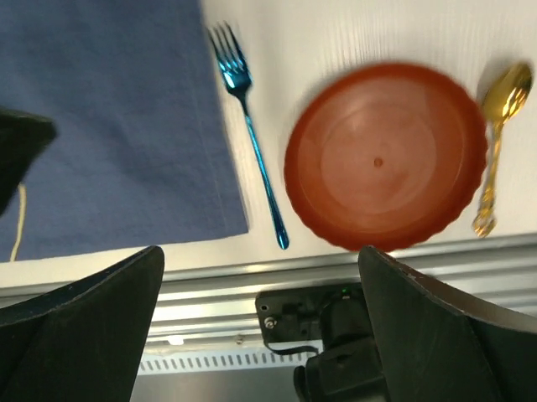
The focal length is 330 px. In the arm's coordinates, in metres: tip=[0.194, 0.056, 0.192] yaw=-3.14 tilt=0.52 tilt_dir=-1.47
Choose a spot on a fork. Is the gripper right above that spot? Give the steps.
Fork: pixel (233, 70)
Spot straight below the gripper: (272, 162)
Offset right in the image ≈ -0.034 m
Offset up in the image ≈ 0.080 m
Image right, in the arm's axes = (cos(yaw), sin(yaw)) = (cos(-3.14), sin(-3.14)) = (-1.000, -0.002)
Image up, in the arm's axes = (-sin(yaw), cos(yaw)) = (0.002, -1.000)
Move = offset right · image right + offset up · image up = -0.034 · (-1.000, -0.002) + 0.080 · (0.002, -1.000) = (0.034, -0.080) m
New position = tip + move = (0.194, 0.056) + (0.034, -0.080) = (0.228, -0.024) m
Length of the move = √(0.034² + (-0.080)²) = 0.087 m
Lined up (within 0.02 m)? 0.087 ≥ 0.02, so no
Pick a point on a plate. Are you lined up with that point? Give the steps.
Plate: pixel (387, 152)
Spot straight below the gripper: (272, 162)
Offset right in the image ≈ 0.105 m
Offset up in the image ≈ 0.011 m
Image right, in the arm's axes = (cos(yaw), sin(yaw)) = (cos(-3.14), sin(-3.14)) = (-1.000, -0.002)
Image up, in the arm's axes = (-sin(yaw), cos(yaw)) = (0.002, -1.000)
Move = offset right · image right + offset up · image up = 0.105 · (-1.000, -0.002) + 0.011 · (0.002, -1.000) = (-0.105, -0.011) m
New position = tip + move = (0.194, 0.056) + (-0.105, -0.011) = (0.089, 0.045) m
Length of the move = √((-0.105)² + (-0.011)²) = 0.106 m
Lined up (within 0.02 m)? 0.106 ≥ 0.02, so no
